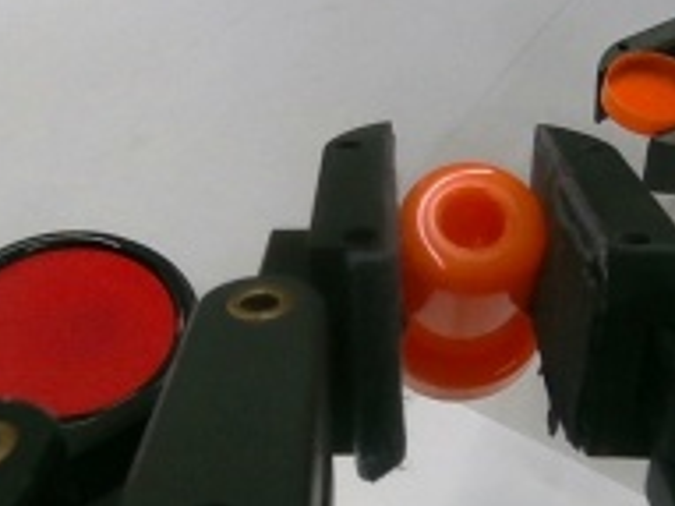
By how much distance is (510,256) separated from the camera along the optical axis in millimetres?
97

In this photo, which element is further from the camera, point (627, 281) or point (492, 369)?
point (492, 369)

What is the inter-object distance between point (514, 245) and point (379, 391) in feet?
0.092

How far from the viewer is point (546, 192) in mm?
100

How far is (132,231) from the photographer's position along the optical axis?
25.3 cm

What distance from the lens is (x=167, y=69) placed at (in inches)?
12.25

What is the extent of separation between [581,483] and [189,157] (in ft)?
0.561

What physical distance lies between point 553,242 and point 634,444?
0.086 ft

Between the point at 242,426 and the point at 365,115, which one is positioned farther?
the point at 365,115

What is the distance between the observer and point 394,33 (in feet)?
1.162

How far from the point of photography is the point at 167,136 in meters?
0.285

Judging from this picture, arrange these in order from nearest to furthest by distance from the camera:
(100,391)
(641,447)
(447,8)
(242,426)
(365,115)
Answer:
(242,426) < (641,447) < (100,391) < (365,115) < (447,8)

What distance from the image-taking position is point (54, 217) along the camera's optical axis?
0.253 m

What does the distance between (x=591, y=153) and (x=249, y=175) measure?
0.629 ft

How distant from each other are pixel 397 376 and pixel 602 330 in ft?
0.074

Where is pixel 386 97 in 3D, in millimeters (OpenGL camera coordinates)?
(21, 65, -321)

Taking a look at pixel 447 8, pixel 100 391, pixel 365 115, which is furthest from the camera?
pixel 447 8

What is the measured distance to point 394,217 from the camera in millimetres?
87

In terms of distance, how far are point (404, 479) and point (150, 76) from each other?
187mm

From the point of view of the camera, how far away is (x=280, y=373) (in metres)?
0.067

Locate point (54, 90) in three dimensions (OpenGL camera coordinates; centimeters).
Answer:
(-10.3, 5.9, -29.2)

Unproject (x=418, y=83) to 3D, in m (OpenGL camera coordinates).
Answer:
(0.036, 0.073, -0.331)

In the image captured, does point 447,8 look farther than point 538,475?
Yes
